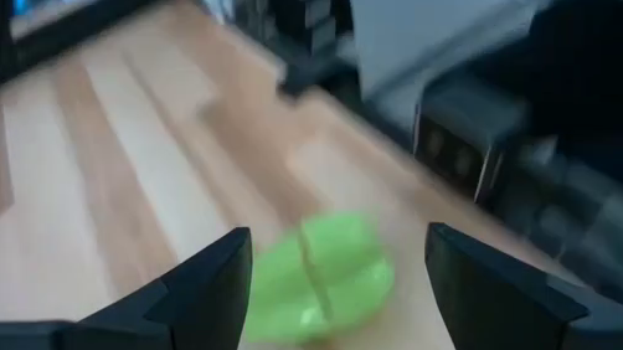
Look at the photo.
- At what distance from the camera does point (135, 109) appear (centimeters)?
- 35.3 centimeters
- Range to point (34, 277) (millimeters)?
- 252 millimeters
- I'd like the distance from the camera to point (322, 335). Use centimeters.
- 18.0 centimeters
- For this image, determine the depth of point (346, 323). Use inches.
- 6.6 inches
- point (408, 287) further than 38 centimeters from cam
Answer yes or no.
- No
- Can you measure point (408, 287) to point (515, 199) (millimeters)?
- 72 millimeters
